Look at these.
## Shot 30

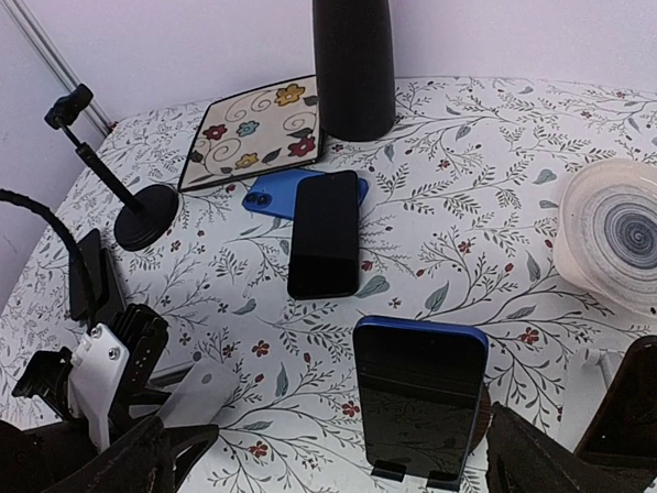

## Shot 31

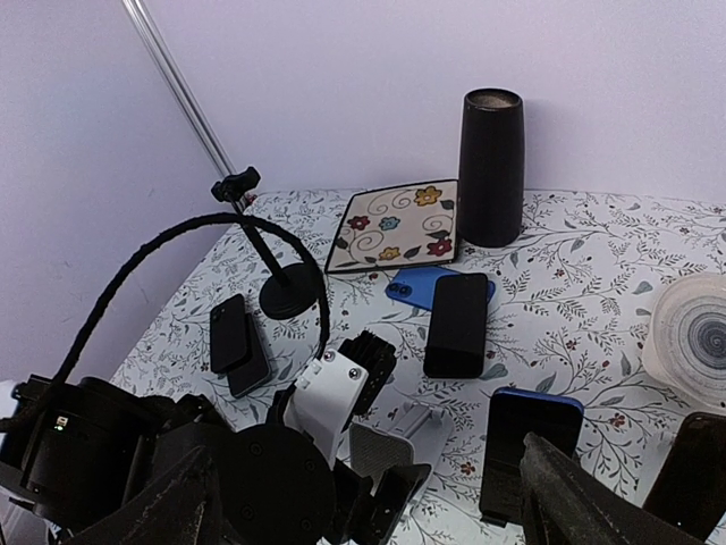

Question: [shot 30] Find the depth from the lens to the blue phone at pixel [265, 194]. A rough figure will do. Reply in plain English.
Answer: Seen from the camera, the blue phone at pixel [265, 194] lies at a depth of 446 millimetres.

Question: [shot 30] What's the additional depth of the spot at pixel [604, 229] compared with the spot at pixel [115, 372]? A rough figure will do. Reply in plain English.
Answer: The spot at pixel [604, 229] is more remote from the camera than the spot at pixel [115, 372] by 117 millimetres.

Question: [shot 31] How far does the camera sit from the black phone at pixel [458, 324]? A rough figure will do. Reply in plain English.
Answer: Looking through the camera, the black phone at pixel [458, 324] is about 458 millimetres away.

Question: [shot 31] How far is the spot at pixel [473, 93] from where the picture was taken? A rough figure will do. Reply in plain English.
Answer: The distance from the camera to the spot at pixel [473, 93] is 428 millimetres.

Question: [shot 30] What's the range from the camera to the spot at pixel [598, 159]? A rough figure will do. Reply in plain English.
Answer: The distance between the lens and the spot at pixel [598, 159] is 352 millimetres.

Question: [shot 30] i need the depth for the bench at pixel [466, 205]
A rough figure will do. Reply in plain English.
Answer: The bench at pixel [466, 205] is at a depth of 369 millimetres.

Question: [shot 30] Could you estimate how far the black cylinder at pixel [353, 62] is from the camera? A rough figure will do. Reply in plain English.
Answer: The black cylinder at pixel [353, 62] lies at roughly 362 millimetres from the camera.

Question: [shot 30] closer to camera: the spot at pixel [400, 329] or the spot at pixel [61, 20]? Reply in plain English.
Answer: The nearer to the camera, of the spot at pixel [400, 329] and the spot at pixel [61, 20], is the spot at pixel [400, 329].

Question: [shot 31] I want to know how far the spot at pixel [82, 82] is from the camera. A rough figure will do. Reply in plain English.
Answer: In camera coordinates, the spot at pixel [82, 82] has a depth of 567 millimetres.

